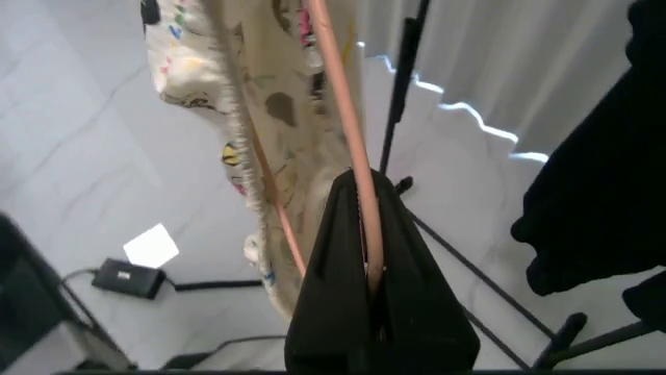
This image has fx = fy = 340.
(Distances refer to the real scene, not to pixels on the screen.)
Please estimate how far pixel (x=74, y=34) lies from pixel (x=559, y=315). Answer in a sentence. From pixel (x=74, y=34) to pixel (x=559, y=315) it is 2.63 metres.
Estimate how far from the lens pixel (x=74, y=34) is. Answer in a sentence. Pixel (x=74, y=34) sits 1.84 metres from the camera.
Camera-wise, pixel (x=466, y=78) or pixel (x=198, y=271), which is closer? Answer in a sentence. Comparing pixel (x=466, y=78) with pixel (x=198, y=271), the nearer to the camera is pixel (x=198, y=271).
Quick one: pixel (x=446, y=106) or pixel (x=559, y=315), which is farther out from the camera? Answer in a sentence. Checking pixel (x=559, y=315) against pixel (x=446, y=106), the farther from the camera turns out to be pixel (x=446, y=106).
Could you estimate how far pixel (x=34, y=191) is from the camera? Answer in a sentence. From where the picture was taken, pixel (x=34, y=191) is about 1.30 metres away.
